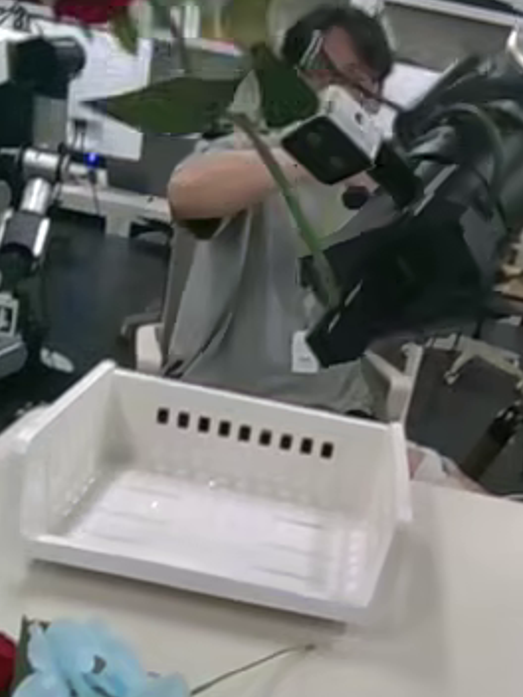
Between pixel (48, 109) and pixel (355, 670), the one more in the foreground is pixel (355, 670).
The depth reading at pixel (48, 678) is 43 cm.
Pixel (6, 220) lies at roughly 212 cm from the camera.
